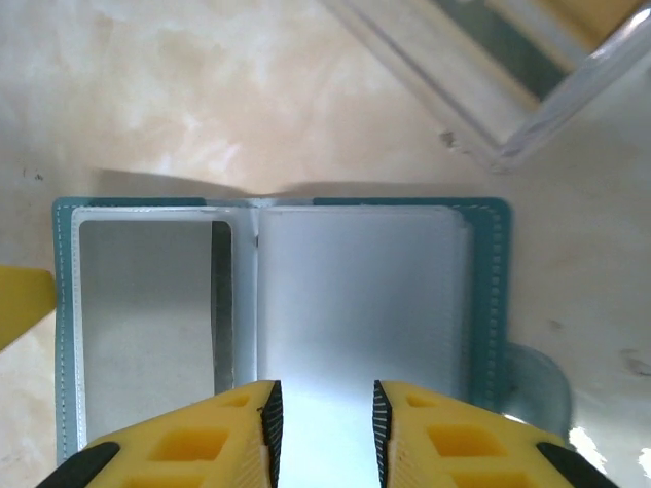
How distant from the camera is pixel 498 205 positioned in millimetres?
112

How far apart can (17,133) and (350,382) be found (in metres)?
0.19

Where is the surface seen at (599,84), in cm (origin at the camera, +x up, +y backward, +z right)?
(4.2, -10.7, 7.3)

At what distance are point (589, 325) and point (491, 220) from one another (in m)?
0.04

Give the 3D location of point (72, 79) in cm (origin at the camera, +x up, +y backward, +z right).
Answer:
(7.0, -17.1, -10.8)

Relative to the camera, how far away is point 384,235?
118 mm

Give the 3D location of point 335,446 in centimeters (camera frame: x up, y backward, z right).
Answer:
(-6.3, -12.4, 0.3)

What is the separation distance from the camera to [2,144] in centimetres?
18.9

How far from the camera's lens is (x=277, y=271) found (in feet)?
0.43

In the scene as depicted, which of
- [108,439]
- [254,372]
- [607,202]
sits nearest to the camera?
[108,439]

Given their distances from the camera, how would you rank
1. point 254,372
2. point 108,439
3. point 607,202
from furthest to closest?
1. point 254,372
2. point 607,202
3. point 108,439

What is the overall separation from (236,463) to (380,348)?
6.8 cm

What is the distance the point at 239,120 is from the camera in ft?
0.47

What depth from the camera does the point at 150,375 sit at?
138 mm

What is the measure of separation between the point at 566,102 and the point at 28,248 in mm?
222

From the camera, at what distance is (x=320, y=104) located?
0.13 meters

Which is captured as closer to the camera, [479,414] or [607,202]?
[479,414]

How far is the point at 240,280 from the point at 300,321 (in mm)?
25

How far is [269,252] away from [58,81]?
130 millimetres

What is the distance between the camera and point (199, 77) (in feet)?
0.49

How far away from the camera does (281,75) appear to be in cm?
13.8

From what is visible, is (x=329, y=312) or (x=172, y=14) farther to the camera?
(x=172, y=14)
